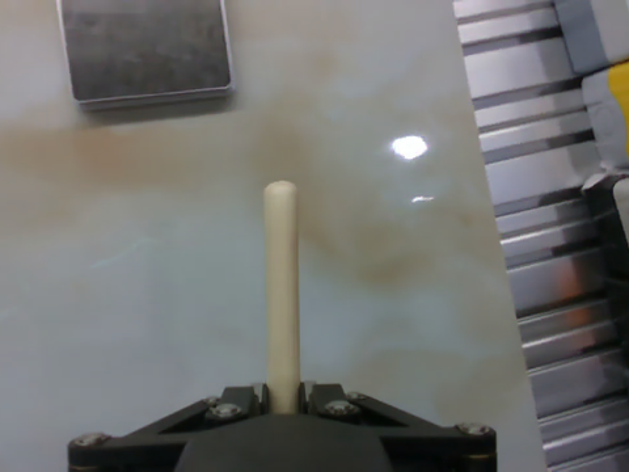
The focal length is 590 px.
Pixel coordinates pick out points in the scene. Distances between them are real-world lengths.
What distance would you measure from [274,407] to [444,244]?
11.70 inches

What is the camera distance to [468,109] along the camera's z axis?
430 mm

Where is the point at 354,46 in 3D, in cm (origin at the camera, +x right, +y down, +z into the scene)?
(2.8, -13.2, 41.2)

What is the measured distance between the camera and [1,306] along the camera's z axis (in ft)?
1.254

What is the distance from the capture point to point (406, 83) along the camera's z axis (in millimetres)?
421

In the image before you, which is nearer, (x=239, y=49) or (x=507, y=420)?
(x=239, y=49)

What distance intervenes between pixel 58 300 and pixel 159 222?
3.29 inches

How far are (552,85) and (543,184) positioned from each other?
0.239 ft

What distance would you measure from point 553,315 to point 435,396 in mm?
109

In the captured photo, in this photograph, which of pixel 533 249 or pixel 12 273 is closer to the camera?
pixel 12 273

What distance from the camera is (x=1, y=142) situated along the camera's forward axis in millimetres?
377

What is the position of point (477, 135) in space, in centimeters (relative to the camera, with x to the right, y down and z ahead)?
(11.8, -7.3, 43.3)

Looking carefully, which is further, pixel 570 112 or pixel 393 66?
pixel 570 112

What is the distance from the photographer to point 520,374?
44.8cm

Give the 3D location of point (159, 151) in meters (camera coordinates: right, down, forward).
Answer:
(-0.104, -0.057, 0.394)

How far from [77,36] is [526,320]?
0.368 meters

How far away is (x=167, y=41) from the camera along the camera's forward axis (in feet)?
1.228

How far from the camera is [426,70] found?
0.422 meters

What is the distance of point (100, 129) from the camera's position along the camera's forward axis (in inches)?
15.21

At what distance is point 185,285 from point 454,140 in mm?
216

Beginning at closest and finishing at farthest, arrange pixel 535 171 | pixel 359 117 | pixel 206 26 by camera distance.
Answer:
pixel 206 26
pixel 359 117
pixel 535 171

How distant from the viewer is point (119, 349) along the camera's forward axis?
396 millimetres

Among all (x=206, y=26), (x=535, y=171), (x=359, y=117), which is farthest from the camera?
(x=535, y=171)
